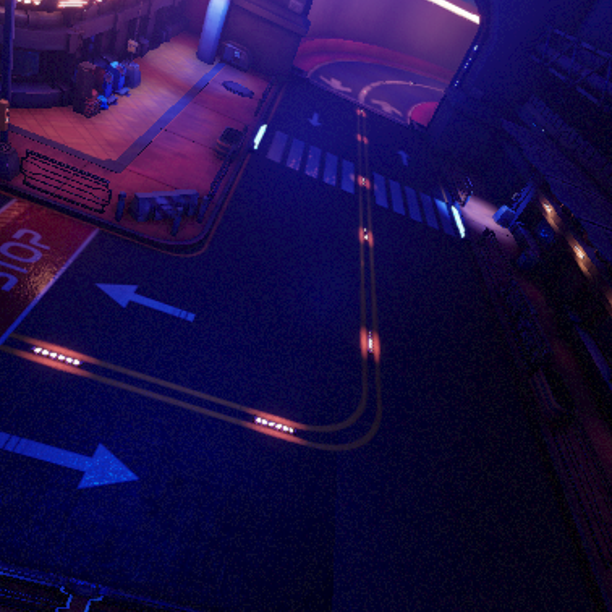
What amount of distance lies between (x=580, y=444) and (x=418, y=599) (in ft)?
27.1

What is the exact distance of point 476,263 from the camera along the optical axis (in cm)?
2688

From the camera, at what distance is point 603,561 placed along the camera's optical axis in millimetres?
13996

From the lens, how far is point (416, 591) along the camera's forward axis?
454 inches

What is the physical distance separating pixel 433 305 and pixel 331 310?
18.0ft

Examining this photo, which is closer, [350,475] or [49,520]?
[49,520]

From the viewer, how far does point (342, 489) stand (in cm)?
1289

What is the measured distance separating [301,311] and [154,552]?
9507mm

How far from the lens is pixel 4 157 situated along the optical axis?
16.7m

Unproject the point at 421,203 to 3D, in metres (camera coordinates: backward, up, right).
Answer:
(-30.86, 6.14, 6.97)

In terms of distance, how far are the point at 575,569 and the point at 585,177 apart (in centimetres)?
1876

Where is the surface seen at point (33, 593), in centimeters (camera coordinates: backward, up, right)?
(-875, -479, -453)

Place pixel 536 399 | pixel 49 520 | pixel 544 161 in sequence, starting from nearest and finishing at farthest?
pixel 49 520
pixel 536 399
pixel 544 161

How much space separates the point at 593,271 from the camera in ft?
77.2

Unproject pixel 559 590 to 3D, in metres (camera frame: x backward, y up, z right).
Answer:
(-13.00, -7.28, 6.50)

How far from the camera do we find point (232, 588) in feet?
33.3

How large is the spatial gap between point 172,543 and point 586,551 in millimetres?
11310

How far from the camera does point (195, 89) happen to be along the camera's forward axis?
30010mm

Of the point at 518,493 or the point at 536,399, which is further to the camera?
the point at 536,399

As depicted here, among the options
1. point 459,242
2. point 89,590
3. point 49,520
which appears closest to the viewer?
point 89,590

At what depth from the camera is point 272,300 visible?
17.8 metres

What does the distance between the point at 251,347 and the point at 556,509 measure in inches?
406

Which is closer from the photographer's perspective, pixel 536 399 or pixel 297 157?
pixel 536 399
